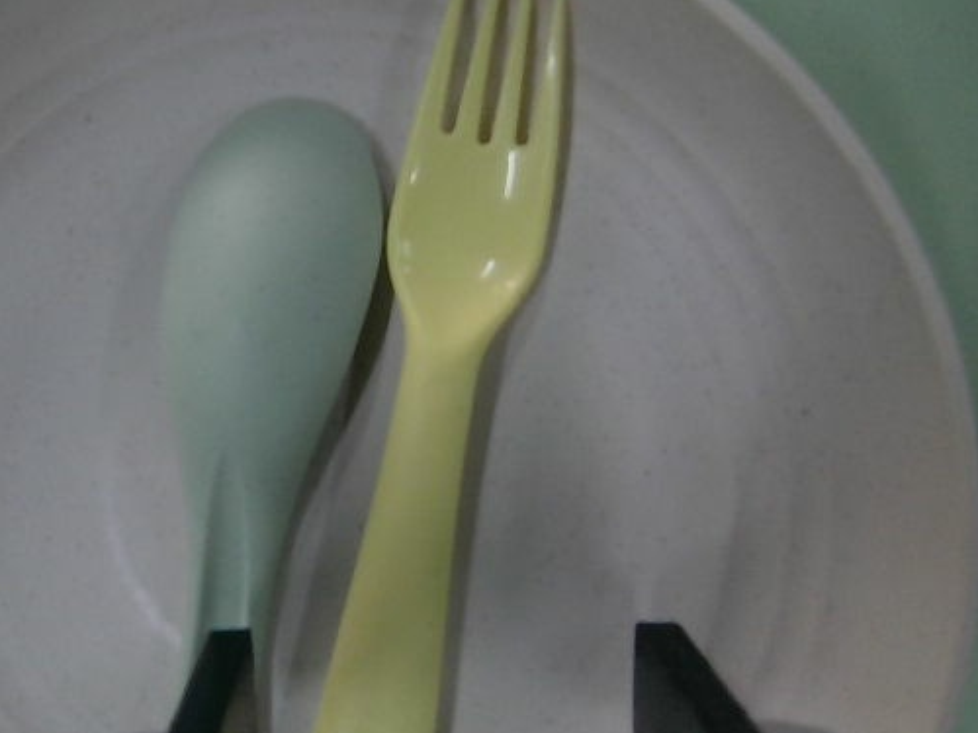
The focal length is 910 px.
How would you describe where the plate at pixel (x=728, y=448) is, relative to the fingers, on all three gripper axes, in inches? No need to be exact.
right: 2 inches / up: 2 inches / back: 0 inches
